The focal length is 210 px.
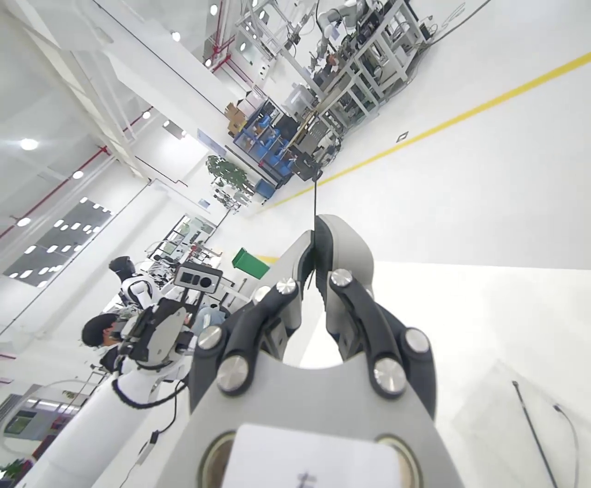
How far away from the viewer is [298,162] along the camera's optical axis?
3.89m

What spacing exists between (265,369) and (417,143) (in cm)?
231.6

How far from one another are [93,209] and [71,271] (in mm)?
1788

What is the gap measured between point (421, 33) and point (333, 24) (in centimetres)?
149.9

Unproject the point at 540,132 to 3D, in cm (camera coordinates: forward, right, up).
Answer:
(111.4, 123.4, 51.9)

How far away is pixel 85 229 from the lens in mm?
5864

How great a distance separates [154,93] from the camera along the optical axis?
4099 mm

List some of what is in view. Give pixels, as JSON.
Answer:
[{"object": "zip tie", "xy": [316, 203]}]

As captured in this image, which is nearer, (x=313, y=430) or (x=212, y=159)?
(x=313, y=430)

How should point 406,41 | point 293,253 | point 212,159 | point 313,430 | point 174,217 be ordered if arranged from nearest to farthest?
point 313,430 < point 293,253 < point 406,41 < point 212,159 < point 174,217

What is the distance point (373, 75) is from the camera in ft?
10.86

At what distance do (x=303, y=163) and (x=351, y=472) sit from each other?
4021 millimetres

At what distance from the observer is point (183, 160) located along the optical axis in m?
6.86

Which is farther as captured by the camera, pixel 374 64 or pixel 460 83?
pixel 374 64

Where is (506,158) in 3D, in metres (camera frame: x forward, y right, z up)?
(1.184, 1.109, 0.402)

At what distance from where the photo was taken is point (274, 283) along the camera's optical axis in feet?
0.29

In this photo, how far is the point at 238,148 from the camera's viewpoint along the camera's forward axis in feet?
16.02

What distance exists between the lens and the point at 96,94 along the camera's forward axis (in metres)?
4.60
